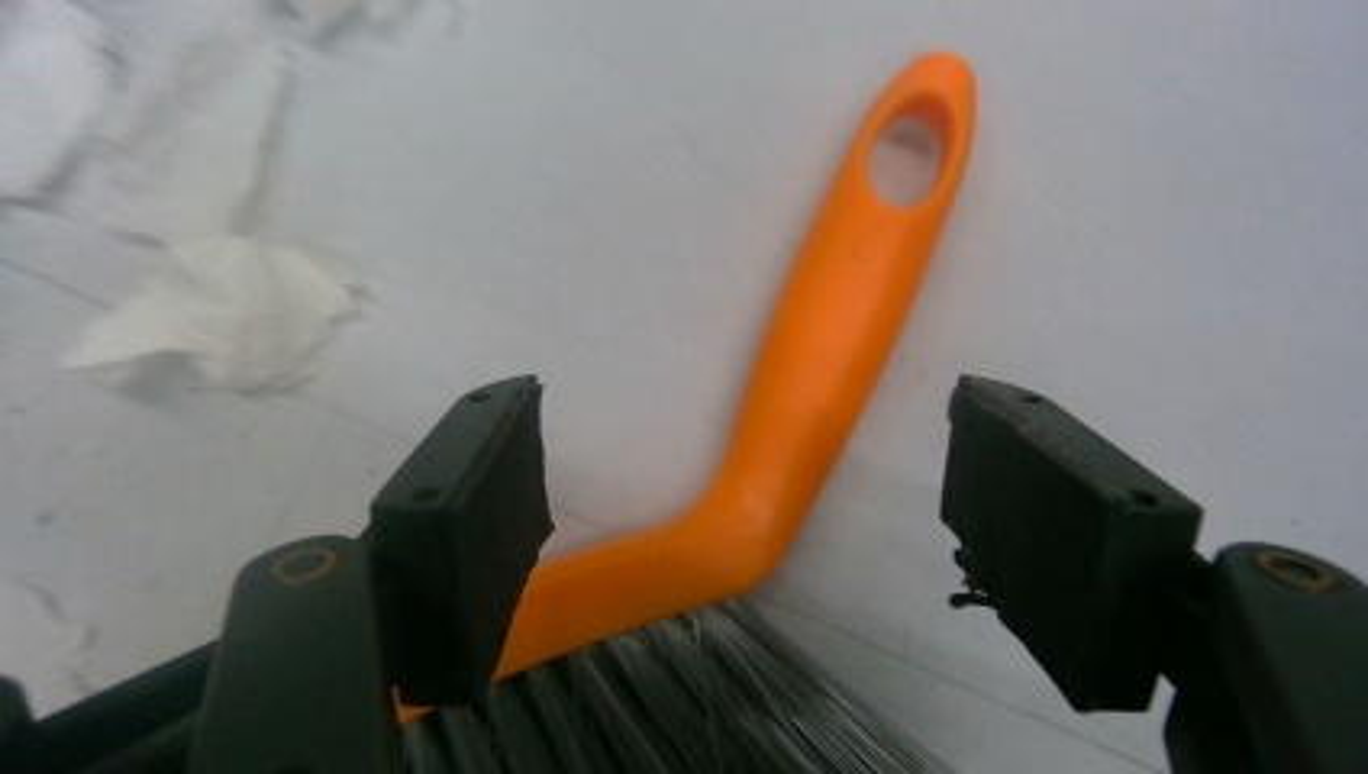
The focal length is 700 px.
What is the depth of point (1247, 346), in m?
0.143
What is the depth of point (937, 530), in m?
0.142
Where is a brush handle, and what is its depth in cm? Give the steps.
Position in the image: (682, 565)
Endpoints: (606, 636), (973, 133)
Span in pixels = √((973 − 606)² + (636 − 133)²) = 623 px
Actual span ≈ 11.9 cm
Depth = focal length × actual span ÷ span in pixels = 700 × 11.9 ÷ 623 = 13.4 cm
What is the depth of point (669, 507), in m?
0.145
